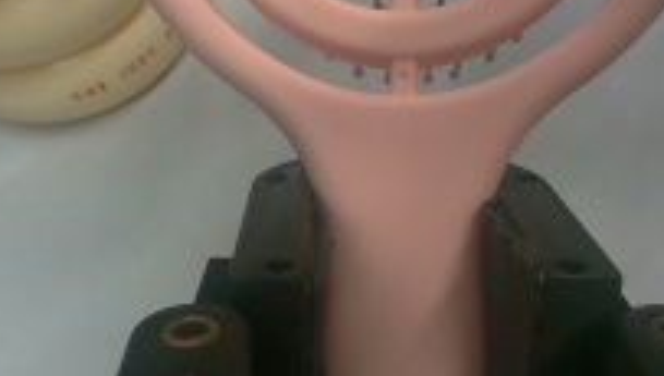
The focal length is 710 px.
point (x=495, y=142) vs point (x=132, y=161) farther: point (x=132, y=161)
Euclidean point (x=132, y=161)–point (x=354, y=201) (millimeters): 184
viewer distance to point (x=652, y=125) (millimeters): 225
